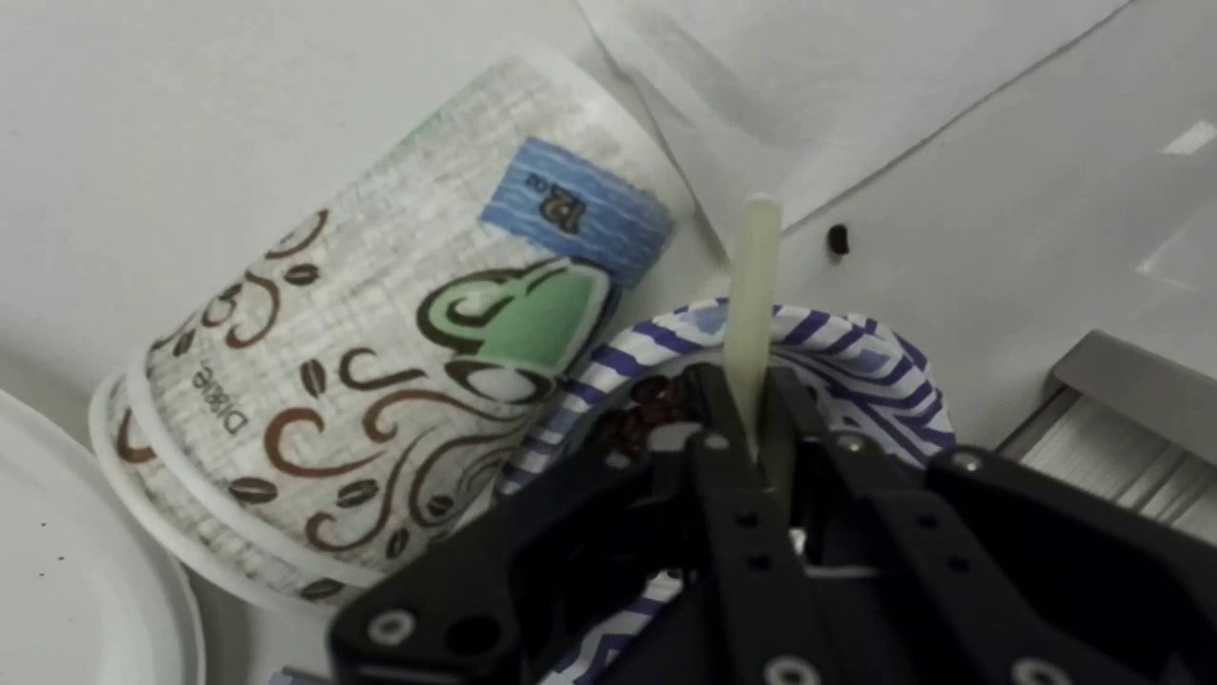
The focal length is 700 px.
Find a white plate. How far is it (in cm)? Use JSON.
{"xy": [86, 590], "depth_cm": 22.4}
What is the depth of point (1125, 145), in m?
0.235
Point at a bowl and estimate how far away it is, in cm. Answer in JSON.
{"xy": [889, 384], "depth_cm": 20.6}
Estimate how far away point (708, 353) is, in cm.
20.9
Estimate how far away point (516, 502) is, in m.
0.108
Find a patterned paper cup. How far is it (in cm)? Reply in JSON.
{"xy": [410, 353], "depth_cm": 13.9}
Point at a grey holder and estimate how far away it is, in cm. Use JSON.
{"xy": [1145, 391], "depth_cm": 23.7}
